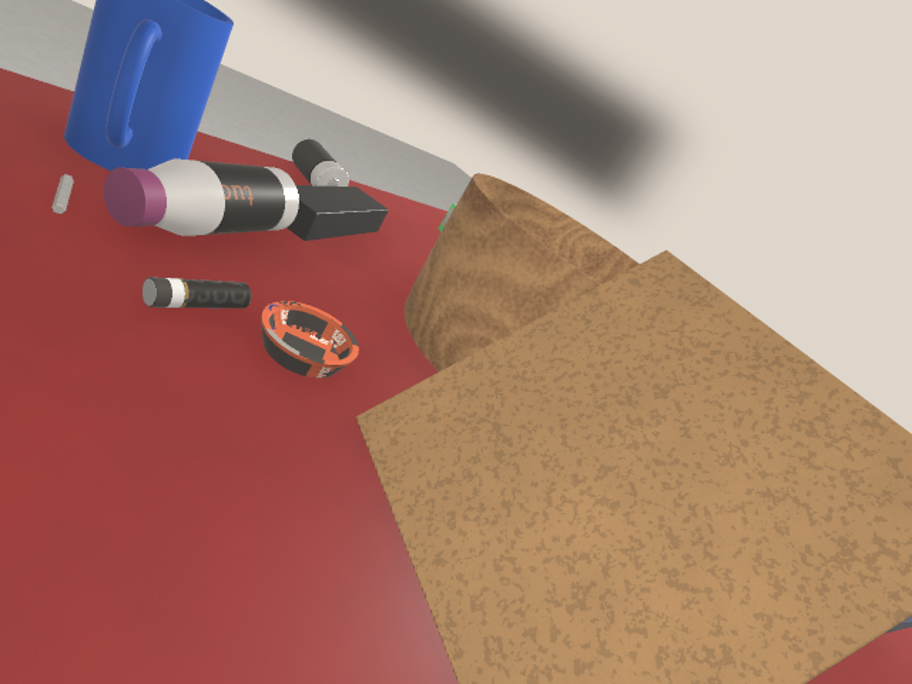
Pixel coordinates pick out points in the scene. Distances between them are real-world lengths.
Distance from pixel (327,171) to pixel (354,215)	7.4 cm
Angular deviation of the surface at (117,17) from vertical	0 deg
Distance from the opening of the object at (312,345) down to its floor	1.0 cm
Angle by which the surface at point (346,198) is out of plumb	90 deg
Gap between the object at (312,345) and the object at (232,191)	6.9 cm
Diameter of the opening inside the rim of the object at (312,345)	4.7 cm
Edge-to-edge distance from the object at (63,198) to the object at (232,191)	1.8 cm
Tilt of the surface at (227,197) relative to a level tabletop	56 deg
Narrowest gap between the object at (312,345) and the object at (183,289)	1.2 cm
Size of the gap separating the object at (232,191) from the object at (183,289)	4.4 cm
